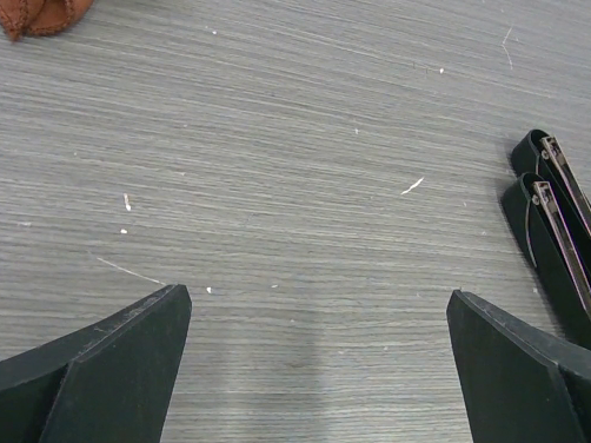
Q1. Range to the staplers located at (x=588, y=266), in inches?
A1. 12.3 in

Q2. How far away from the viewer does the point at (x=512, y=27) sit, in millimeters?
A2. 437 mm

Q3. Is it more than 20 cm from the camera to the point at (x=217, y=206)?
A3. Yes

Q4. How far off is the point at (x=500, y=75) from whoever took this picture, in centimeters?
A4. 40.2 cm

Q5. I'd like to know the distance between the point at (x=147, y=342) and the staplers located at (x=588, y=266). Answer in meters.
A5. 0.313 m

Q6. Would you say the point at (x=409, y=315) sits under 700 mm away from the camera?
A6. Yes

